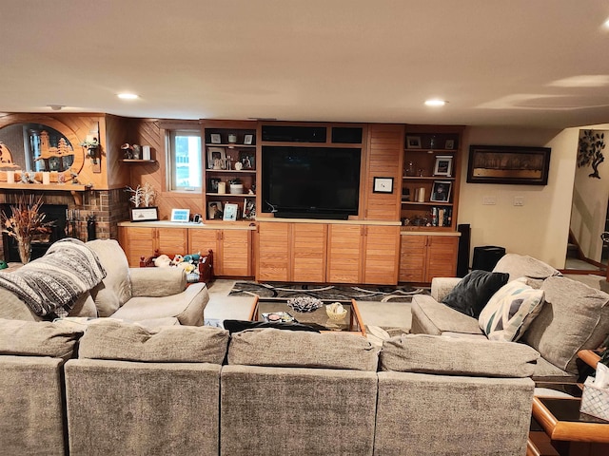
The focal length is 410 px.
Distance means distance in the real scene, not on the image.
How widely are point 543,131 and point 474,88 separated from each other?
344cm

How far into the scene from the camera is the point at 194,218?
5.80 metres

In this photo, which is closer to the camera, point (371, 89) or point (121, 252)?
point (371, 89)

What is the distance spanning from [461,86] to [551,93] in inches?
29.0

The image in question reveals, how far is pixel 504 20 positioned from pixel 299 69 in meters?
1.18

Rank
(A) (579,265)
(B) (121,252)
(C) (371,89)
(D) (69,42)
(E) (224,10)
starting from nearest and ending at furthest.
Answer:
1. (E) (224,10)
2. (D) (69,42)
3. (C) (371,89)
4. (B) (121,252)
5. (A) (579,265)

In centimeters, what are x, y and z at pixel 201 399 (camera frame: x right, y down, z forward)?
(-44, 74, 175)

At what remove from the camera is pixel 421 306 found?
3.47 meters

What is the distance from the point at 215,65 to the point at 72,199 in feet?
12.9

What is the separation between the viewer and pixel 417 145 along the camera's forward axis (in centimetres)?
552

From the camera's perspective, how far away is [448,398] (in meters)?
1.71

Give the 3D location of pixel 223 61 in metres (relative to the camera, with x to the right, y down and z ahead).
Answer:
(-0.45, -0.92, 2.24)

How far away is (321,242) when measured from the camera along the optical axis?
536 centimetres

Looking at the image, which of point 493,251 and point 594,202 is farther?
point 594,202

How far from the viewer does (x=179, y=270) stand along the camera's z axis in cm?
374

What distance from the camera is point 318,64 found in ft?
7.36

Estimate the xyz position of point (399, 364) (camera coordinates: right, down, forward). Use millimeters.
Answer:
(414, 597, 1785)

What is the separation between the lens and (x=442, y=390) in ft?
5.61

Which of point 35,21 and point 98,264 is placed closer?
point 35,21

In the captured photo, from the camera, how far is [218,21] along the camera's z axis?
161 centimetres

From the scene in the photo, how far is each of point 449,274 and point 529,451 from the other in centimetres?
365

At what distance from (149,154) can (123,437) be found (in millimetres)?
4556

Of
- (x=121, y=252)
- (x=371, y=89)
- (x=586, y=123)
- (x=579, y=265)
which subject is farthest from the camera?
(x=579, y=265)
